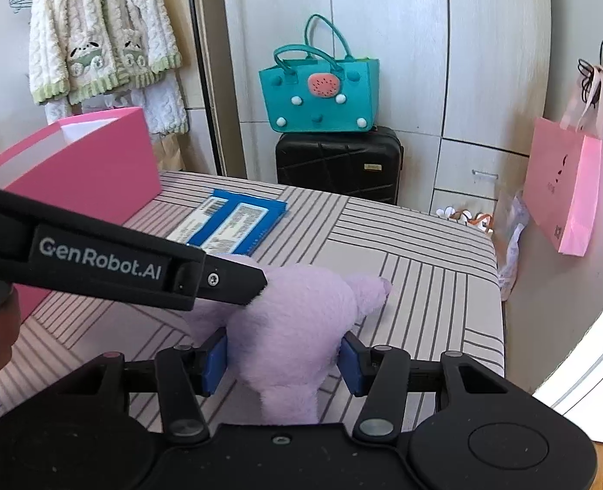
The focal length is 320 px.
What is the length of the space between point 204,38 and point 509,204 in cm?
125.4

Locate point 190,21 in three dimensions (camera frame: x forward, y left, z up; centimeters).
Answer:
(96.9, 40.6, 86.7)

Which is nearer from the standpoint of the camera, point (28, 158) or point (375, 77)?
point (28, 158)

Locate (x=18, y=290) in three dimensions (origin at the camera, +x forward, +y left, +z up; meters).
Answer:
(0.195, 0.242, -0.036)

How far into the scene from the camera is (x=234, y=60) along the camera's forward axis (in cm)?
95.6

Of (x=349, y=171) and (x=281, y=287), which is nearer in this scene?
(x=281, y=287)

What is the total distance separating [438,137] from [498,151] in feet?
0.70

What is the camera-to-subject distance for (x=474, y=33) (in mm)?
697

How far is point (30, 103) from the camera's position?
3.347ft

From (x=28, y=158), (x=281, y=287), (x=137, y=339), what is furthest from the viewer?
(x=28, y=158)

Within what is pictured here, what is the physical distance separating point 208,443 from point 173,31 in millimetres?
1384

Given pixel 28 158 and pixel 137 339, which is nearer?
pixel 137 339

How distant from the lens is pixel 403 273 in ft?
0.81

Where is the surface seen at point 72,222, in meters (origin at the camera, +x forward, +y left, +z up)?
(0.058, 0.050, 0.006)

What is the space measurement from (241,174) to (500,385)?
1371 mm

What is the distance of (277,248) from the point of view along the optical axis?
275mm

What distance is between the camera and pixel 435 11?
2.284ft

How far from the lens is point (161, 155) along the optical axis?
115.5cm

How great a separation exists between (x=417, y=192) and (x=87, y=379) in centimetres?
113.8

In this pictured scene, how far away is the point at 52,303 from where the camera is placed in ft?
0.73

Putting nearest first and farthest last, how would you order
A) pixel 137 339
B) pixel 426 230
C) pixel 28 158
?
pixel 137 339, pixel 426 230, pixel 28 158

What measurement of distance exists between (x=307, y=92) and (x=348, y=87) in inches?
4.28

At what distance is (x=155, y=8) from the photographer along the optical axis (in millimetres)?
844
